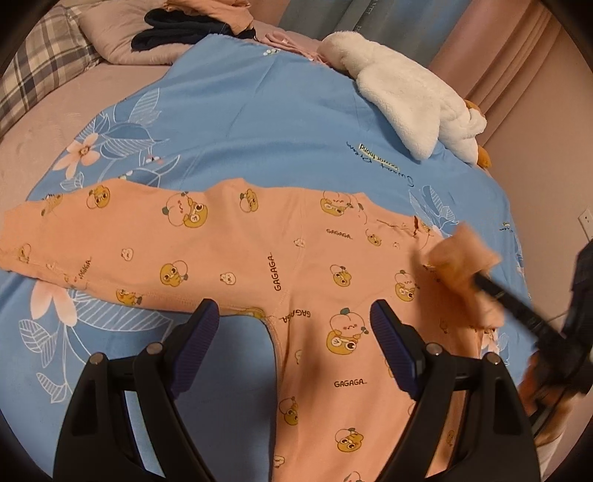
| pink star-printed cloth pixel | Not in the image |
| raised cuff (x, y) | (460, 255) |
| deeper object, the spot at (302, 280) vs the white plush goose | The white plush goose |
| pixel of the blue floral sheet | (259, 122) |
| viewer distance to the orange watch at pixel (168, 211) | Not in the image |
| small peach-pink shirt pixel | (259, 252) |
